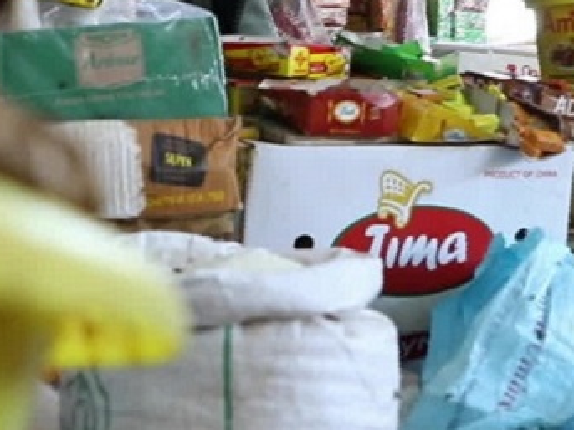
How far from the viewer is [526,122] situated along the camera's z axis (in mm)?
1741

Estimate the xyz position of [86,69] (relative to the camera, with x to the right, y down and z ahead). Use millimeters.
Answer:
(-216, -156, 1328)

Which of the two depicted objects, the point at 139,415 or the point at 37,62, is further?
the point at 37,62

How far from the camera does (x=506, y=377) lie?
142cm

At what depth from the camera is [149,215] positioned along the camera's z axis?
132 centimetres

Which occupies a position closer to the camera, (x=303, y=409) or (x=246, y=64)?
(x=303, y=409)

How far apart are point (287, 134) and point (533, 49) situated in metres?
1.89

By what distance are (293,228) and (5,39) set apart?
470 millimetres

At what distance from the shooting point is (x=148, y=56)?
1.36 metres

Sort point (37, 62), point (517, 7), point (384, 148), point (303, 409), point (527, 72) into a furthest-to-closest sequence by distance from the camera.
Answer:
1. point (517, 7)
2. point (527, 72)
3. point (384, 148)
4. point (37, 62)
5. point (303, 409)

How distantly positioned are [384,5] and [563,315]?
1776 mm

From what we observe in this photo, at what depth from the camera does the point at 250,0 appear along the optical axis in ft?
7.18

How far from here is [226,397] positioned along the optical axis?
90 centimetres

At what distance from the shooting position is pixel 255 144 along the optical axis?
155 cm

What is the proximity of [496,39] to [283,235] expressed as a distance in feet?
9.82

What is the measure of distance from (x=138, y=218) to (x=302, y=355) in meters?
0.45

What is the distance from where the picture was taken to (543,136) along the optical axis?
1733mm

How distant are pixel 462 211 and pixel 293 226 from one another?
9.4 inches

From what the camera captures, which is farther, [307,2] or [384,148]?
[307,2]

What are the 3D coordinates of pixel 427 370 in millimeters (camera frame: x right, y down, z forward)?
(161, 180, 1505)

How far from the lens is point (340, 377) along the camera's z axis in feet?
3.04

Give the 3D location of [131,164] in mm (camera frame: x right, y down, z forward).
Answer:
(-161, -52, 1290)

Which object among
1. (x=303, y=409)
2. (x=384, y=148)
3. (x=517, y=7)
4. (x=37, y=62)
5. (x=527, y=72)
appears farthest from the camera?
(x=517, y=7)
